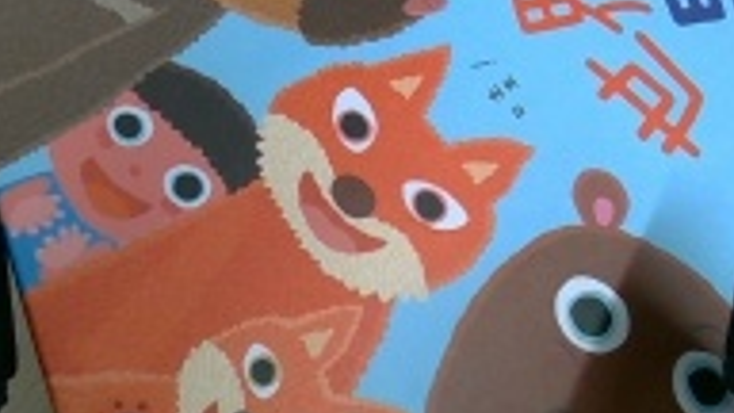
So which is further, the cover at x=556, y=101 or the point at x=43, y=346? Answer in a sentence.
Measured from the camera, the farther of the cover at x=556, y=101 and the point at x=43, y=346 is the cover at x=556, y=101.
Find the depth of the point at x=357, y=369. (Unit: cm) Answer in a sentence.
The estimated depth of the point at x=357, y=369 from the camera is 8.5 centimeters.
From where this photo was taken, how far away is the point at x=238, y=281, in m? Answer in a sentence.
From the viewpoint of this photo, the point at x=238, y=281 is 0.085 meters away.
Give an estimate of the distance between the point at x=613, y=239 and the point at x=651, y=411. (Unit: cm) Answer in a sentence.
A string stretched from the point at x=613, y=239 to the point at x=651, y=411 would measure 1.9 centimeters.
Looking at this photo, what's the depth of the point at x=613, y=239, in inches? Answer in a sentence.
From the viewpoint of this photo, the point at x=613, y=239 is 3.9 inches away.
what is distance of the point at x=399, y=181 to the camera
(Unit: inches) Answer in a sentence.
The distance between the lens and the point at x=399, y=181 is 3.7 inches.
